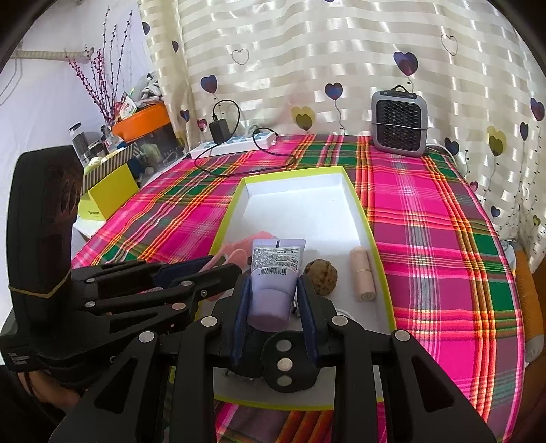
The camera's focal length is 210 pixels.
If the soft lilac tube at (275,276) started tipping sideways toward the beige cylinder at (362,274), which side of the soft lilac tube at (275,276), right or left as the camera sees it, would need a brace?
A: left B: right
B: right
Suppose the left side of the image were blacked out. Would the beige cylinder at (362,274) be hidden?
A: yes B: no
B: no
